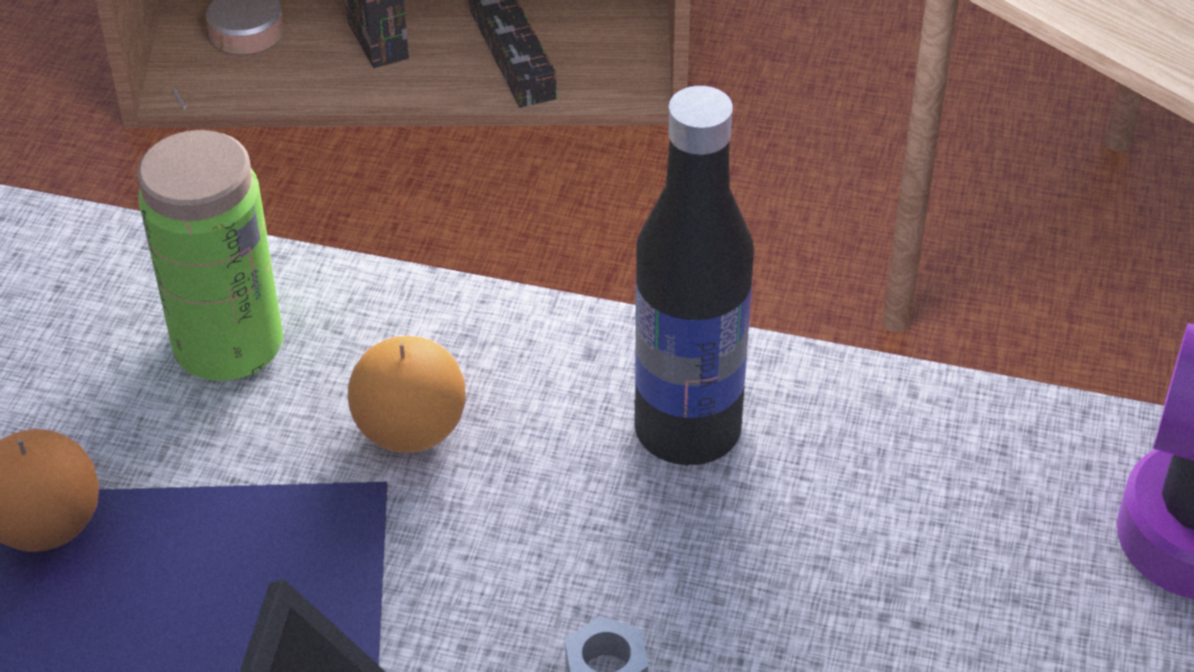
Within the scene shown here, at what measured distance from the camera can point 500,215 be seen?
7.240 feet

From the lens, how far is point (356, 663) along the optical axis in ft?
2.880

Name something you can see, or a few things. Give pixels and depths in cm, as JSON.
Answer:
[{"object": "jar", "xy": [210, 254], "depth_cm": 110.6}]

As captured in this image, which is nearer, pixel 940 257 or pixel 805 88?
pixel 940 257

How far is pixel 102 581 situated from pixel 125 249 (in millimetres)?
251

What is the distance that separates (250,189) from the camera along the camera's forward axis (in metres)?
1.112

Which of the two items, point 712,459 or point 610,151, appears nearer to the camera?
point 712,459

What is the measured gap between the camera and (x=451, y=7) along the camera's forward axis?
2.423 meters

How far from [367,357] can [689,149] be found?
0.771ft

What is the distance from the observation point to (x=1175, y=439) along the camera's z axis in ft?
3.319

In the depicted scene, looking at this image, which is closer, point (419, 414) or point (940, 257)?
point (419, 414)

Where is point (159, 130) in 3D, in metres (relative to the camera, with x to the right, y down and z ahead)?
(-0.483, -0.227, 2.303)

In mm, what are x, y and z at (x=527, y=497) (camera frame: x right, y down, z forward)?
(-38, 87, 1126)

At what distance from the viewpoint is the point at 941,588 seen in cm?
108.3

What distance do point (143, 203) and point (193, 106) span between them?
4.033 ft

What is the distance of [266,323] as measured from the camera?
1.167 m

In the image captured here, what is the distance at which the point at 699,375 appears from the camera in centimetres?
108.7

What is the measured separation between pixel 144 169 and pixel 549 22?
134.5 cm
